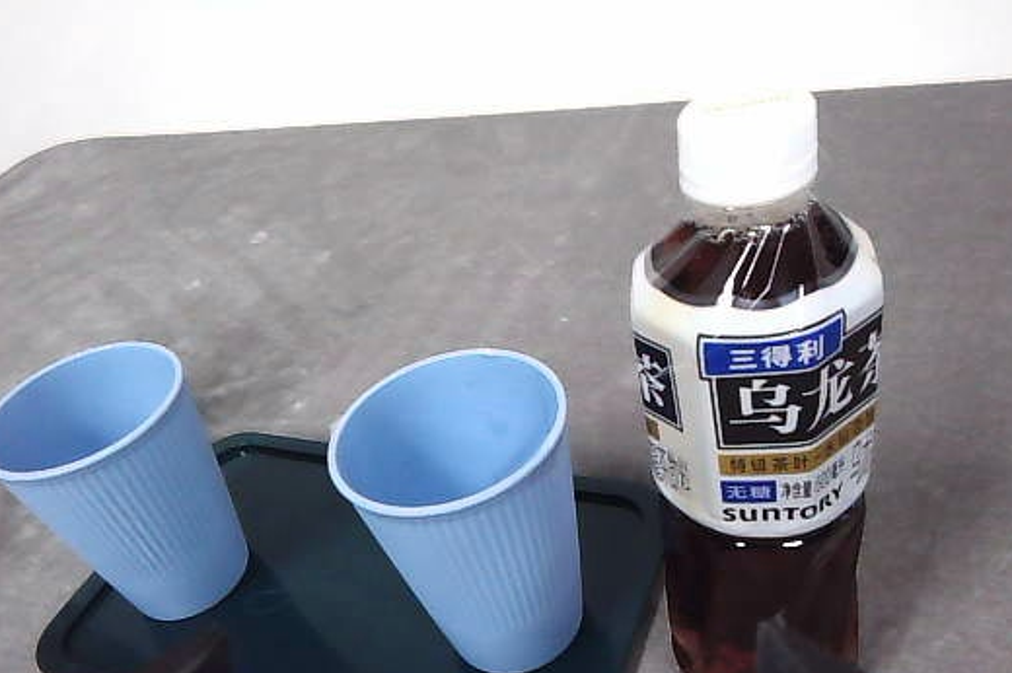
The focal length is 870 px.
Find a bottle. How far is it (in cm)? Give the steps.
Pixel: (759, 294)
Edges: (645, 406), (874, 406)
Span in pixels = 874 - 645 = 229 px
Physical span ≈ 5.8 cm
Distance from the camera = focal length × physical span / span in pixels = 870 × 5.8 / 229 = 22.0 cm
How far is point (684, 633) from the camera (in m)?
0.306
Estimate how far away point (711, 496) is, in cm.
24.1
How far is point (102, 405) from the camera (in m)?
0.372
